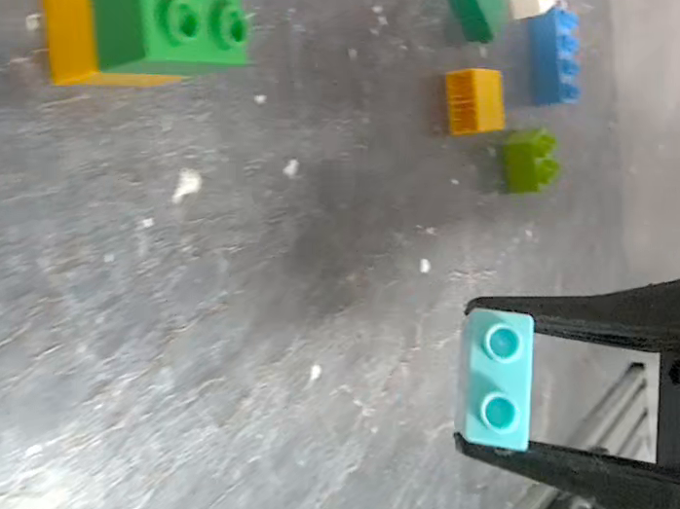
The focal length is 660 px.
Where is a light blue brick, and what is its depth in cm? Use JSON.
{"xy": [496, 381], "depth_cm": 17.0}
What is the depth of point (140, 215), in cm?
18.3
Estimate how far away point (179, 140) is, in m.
0.20
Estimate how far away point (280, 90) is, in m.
0.23
